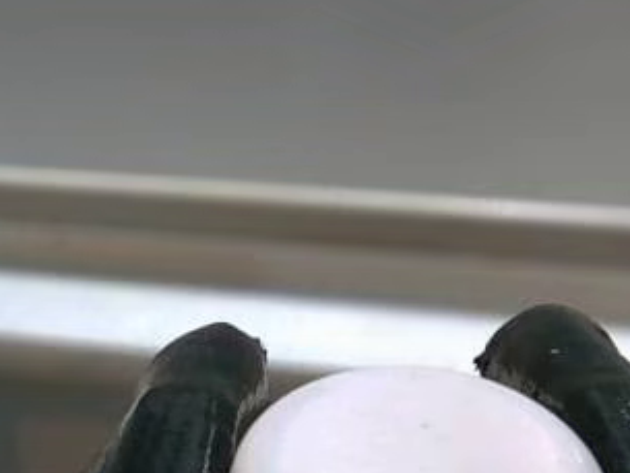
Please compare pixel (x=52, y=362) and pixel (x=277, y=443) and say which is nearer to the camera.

Pixel (x=277, y=443).

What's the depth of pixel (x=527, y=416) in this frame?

6.9 cm.

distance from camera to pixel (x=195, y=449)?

6.8 cm.

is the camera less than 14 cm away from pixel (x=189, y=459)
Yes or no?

Yes.

